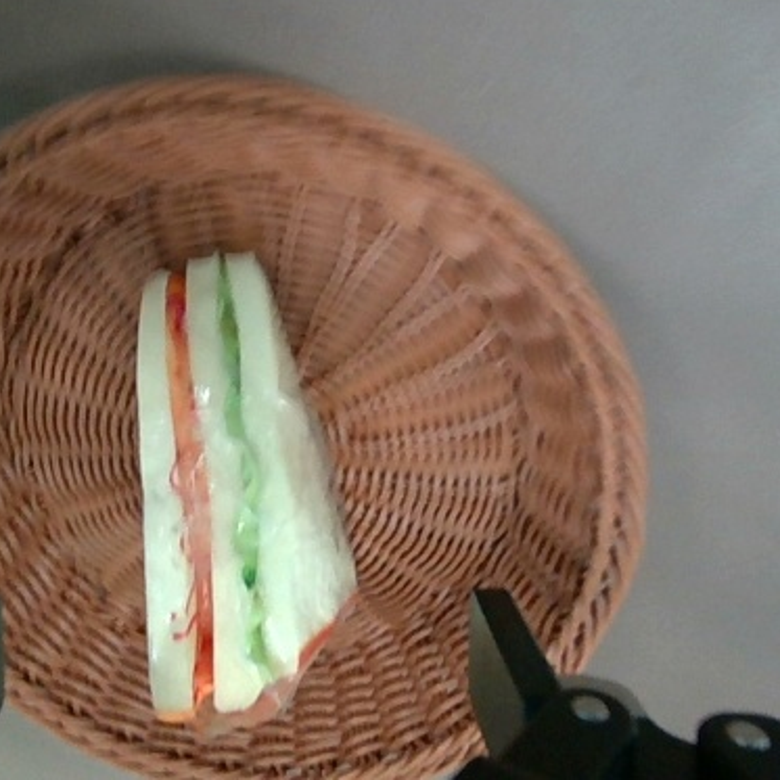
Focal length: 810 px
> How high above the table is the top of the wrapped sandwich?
Its top is 5.1 inches up.
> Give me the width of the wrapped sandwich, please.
Just about 2.6 inches.
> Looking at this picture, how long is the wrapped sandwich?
Around 5.9 inches long.
